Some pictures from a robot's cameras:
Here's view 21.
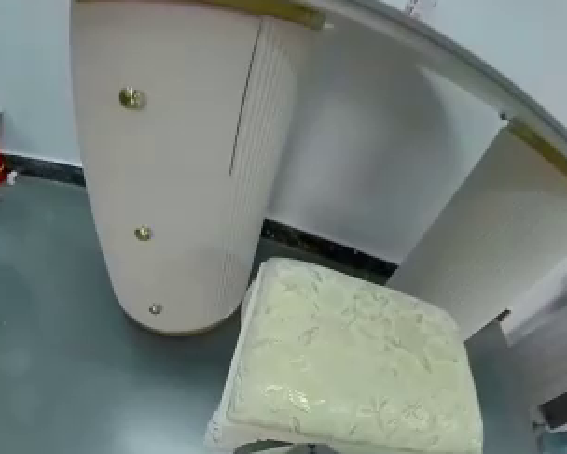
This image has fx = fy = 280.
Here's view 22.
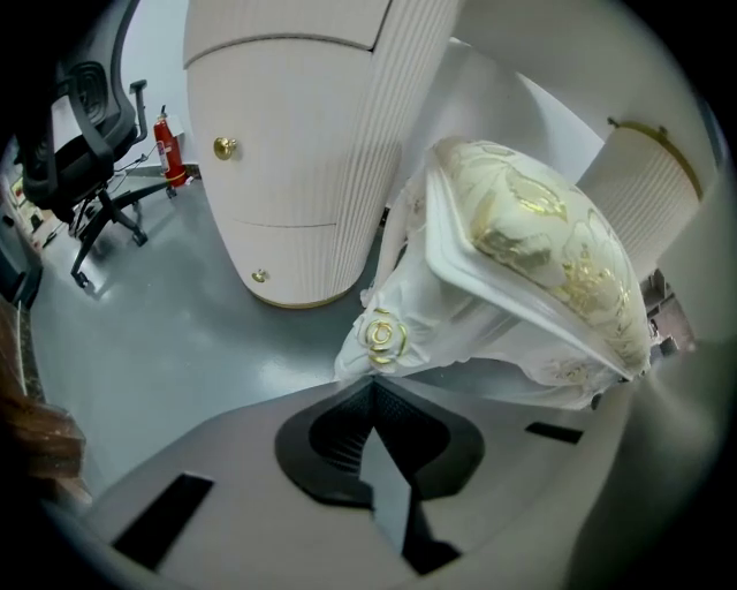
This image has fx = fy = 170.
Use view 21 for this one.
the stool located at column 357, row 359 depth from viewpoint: 28.0 cm
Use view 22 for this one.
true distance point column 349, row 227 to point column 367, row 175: 8.5 cm
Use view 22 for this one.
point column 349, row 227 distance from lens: 26.7 cm
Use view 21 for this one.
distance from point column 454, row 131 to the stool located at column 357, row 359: 73.1 cm
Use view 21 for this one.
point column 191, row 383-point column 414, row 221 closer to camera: Point column 191, row 383
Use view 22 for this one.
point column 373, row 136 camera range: 16.3 cm
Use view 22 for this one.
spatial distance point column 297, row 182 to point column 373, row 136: 10.4 cm
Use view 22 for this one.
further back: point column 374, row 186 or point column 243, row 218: Point column 374, row 186
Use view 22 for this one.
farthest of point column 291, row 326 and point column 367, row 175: Point column 291, row 326
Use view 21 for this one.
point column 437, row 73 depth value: 66.0 cm
